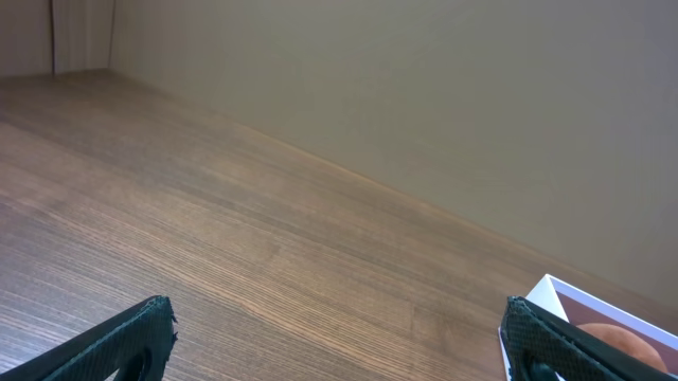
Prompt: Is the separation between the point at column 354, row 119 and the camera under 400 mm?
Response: No

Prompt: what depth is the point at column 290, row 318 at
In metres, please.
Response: Approx. 0.311 m

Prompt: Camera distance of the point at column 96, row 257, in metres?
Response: Approx. 0.292 m

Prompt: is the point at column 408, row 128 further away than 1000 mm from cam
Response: No

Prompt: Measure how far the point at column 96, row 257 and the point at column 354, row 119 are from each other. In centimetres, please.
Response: Approx. 43.9 cm

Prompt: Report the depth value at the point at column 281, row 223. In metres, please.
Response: Approx. 0.429 m

